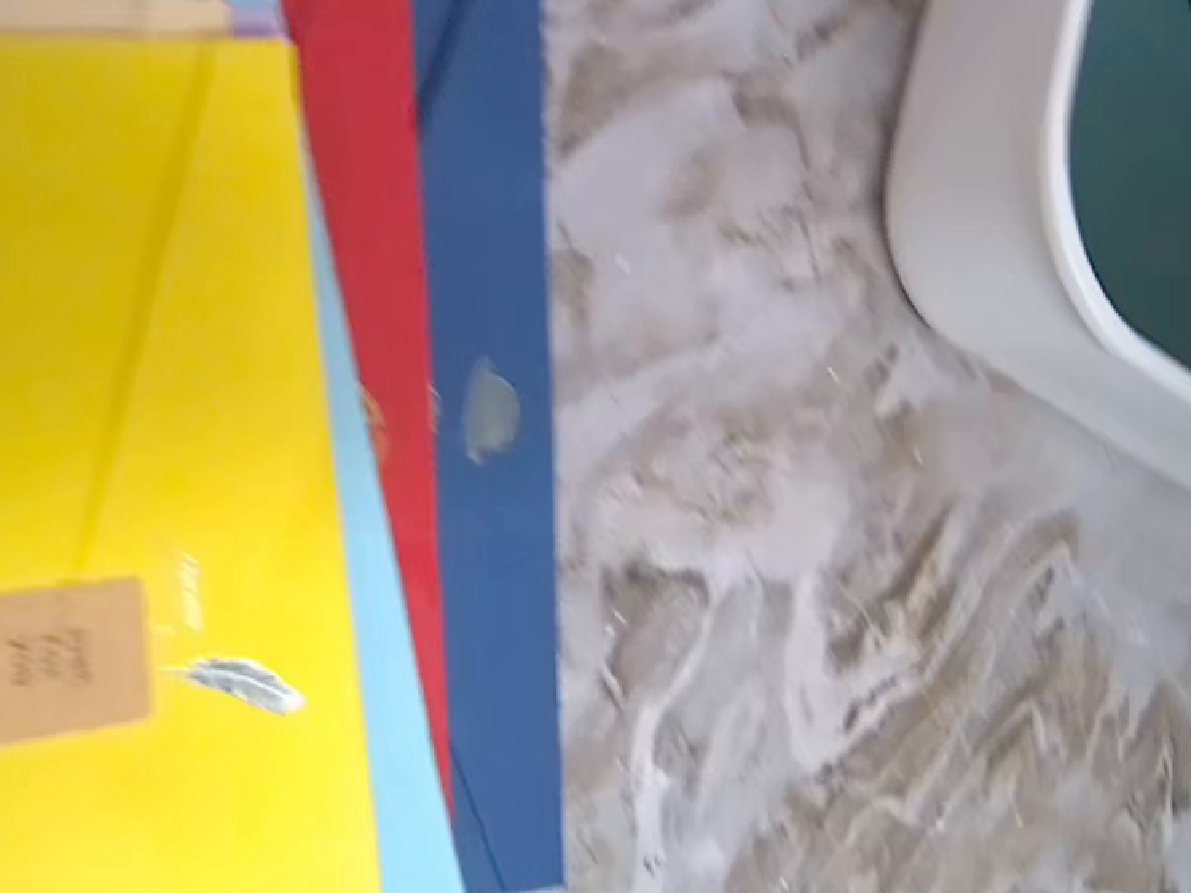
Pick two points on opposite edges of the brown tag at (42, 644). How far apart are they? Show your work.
Actual span ≈ 2.6 cm
Edges: (35, 589), (54, 736)
Span in the image = √((54 - 35)² + (736 - 589)²) = 148 px
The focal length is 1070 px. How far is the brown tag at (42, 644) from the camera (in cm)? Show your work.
Depth = focal length · actual span / span in the image = 1070 · 2.6 / 148 = 18.8 cm
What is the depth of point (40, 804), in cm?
20.2
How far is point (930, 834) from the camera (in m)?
0.309
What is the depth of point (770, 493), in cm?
28.6
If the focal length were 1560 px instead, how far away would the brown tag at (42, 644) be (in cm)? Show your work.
Depth = focal length · actual span / span in the image = 1560 · 2.6 / 148 = 27.4 cm
